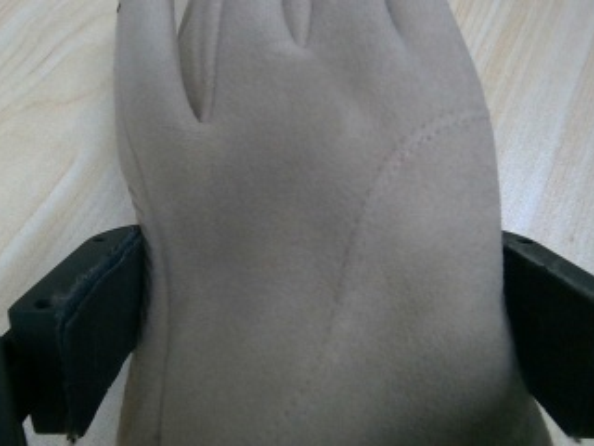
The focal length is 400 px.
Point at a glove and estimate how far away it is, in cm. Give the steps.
Pixel: (312, 186)
Edges: (142, 223), (500, 223)
Apparent size = 500 - 142 = 358 px
Physical size: about 7.7 cm
Depth = focal length * physical size / apparent size = 400 * 7.7 / 358 = 8.6 cm
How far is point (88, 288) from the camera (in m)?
0.070
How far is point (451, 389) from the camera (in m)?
0.071
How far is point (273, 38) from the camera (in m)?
0.092
